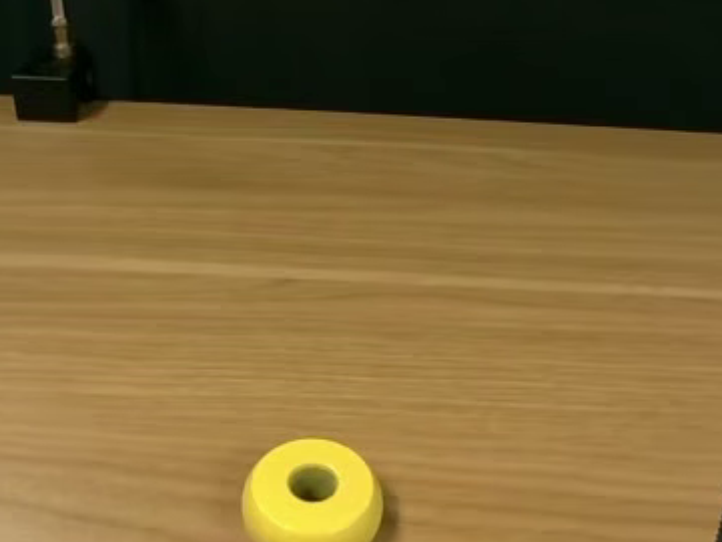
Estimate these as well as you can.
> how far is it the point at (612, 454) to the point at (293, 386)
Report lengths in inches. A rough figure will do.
5 inches
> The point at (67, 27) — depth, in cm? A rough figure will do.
58 centimetres
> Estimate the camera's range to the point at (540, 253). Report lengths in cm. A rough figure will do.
45 centimetres
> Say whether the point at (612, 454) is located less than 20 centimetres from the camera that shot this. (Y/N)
N
